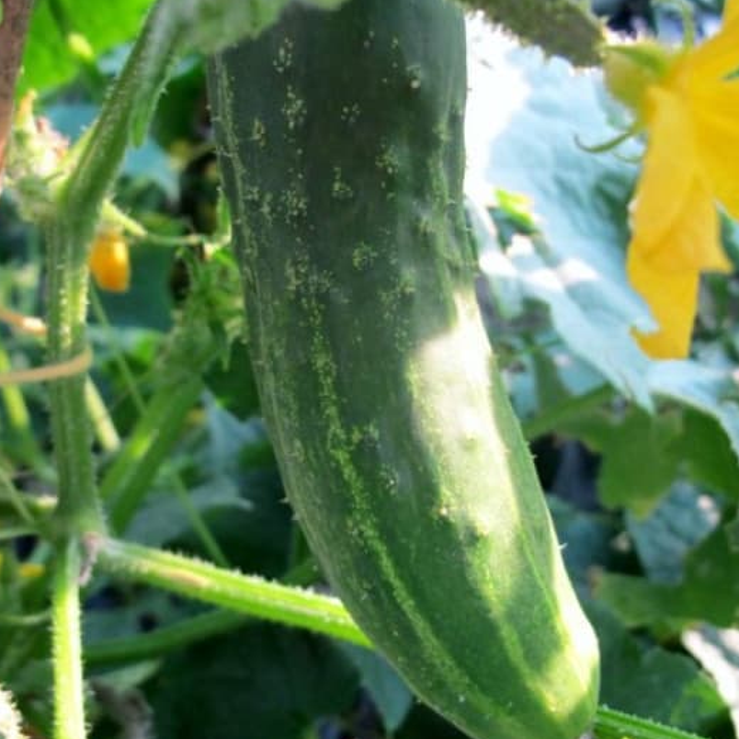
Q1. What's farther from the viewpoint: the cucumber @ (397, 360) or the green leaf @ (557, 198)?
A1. green leaf

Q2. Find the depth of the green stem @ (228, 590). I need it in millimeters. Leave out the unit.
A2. 464

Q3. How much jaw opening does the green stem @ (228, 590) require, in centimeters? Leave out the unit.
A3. 0.8

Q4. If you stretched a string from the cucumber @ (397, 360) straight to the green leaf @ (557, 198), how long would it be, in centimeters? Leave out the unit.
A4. 17.5

